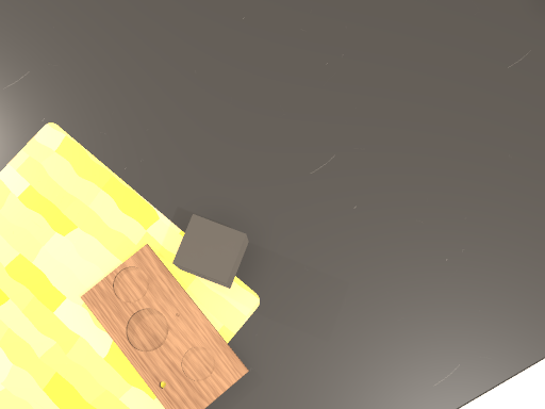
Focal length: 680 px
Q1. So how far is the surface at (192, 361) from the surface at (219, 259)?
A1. 0.13 metres

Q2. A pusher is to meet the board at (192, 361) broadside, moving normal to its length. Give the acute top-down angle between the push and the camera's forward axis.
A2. 50°

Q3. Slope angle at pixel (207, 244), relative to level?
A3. 0°

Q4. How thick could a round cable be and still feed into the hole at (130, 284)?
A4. 0.04 metres

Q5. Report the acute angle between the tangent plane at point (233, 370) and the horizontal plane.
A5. 0°

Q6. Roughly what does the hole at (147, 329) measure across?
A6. 0.05 metres

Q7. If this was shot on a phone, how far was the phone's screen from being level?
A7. 13°

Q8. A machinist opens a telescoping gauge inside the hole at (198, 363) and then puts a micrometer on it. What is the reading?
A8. 0.04 metres

